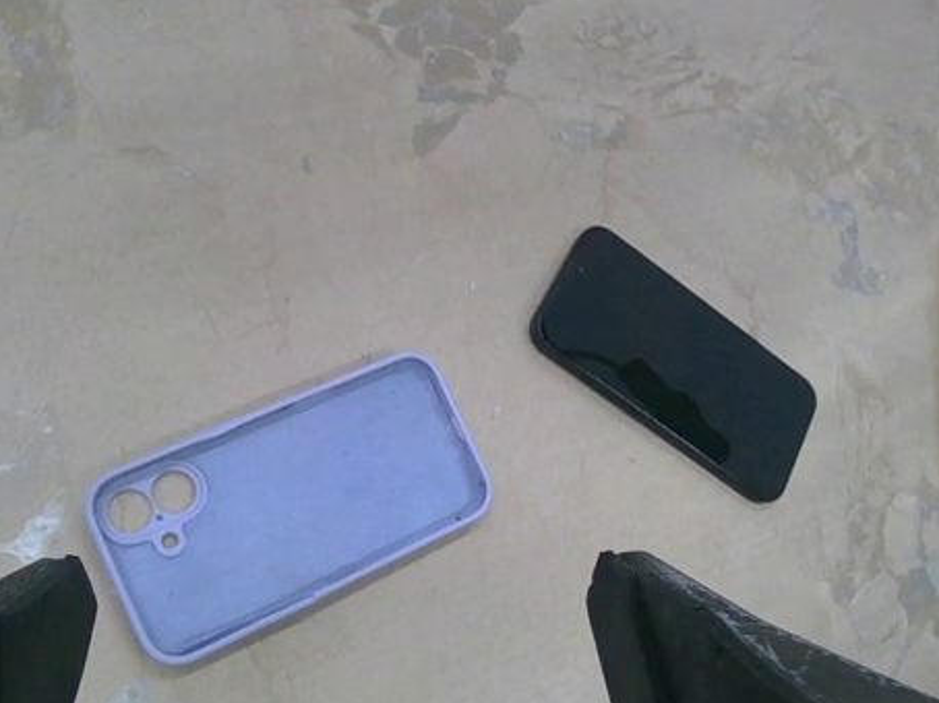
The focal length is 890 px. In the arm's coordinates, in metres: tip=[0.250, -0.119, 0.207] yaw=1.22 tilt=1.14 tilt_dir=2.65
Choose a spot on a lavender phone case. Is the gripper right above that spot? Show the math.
Lavender phone case: at (338, 480)
Spot straight below the gripper: (215, 632)
Gap right in the picture ≈ 0.045 m
Gap up in the picture ≈ 0.060 m
Picture right, in the arm's axes = (cos(yaw), sin(yaw)) = (cos(1.22), sin(1.22)) = (0.344, 0.939)
Picture up, in the arm's axes = (-sin(yaw), cos(yaw)) = (-0.939, 0.344)
Move = gap right * picture right + gap up * picture up = 0.045 * (0.344, 0.939) + 0.060 * (-0.939, 0.344) = (-0.041, 0.063) m
Goal = tip + move = (0.250, -0.119) + (-0.041, 0.063) = (0.209, -0.056) m
Distance to move = sqrt((-0.041)^2 + 0.063^2) = 0.075 m
Lined up (within 0.02 m)? 0.075 >= 0.02, so no
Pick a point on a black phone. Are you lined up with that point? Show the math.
Black phone: at (625, 329)
Spot straight below the gripper: (215, 632)
Gap right in the picture ≈ 0.178 m
Gap up in the picture ≈ 0.139 m
Picture right, in the arm's axes = (cos(yaw), sin(yaw)) = (cos(1.22), sin(1.22)) = (0.344, 0.939)
Picture up, in the arm's axes = (-sin(yaw), cos(yaw)) = (-0.939, 0.344)
Move = gap right * picture right + gap up * picture up = 0.178 * (0.344, 0.939) + 0.139 * (-0.939, 0.344) = (-0.069, 0.215) m
Goal = tip + move = (0.250, -0.119) + (-0.069, 0.215) = (0.181, 0.096) m
Distance to move = sqrt((-0.069)^2 + 0.215^2) = 0.226 m
Lined up (within 0.02 m)? 0.226 >= 0.02, so no
